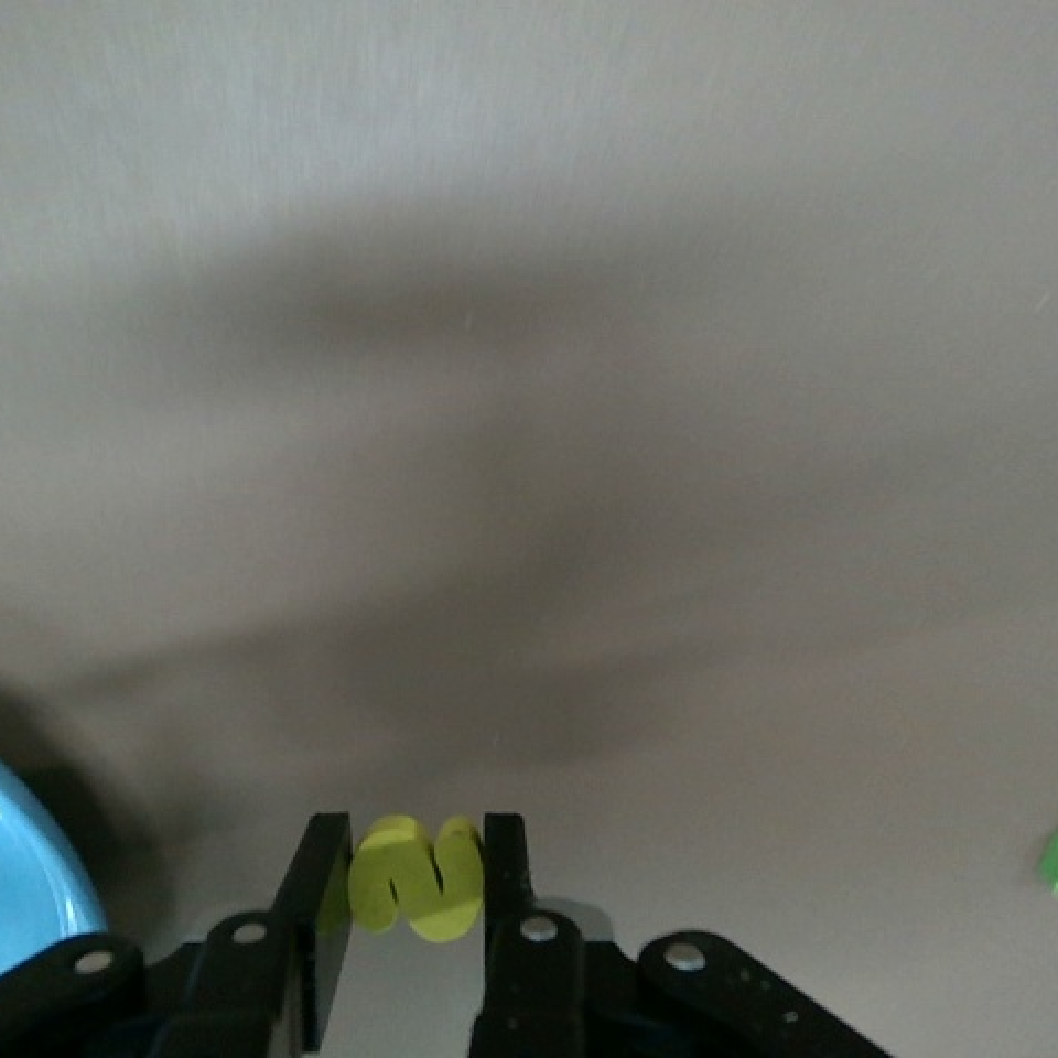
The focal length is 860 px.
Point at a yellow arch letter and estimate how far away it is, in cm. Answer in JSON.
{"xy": [400, 876], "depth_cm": 14.8}
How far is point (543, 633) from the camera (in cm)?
21.2
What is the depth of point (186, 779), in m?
0.22
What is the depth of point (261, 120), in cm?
16.7
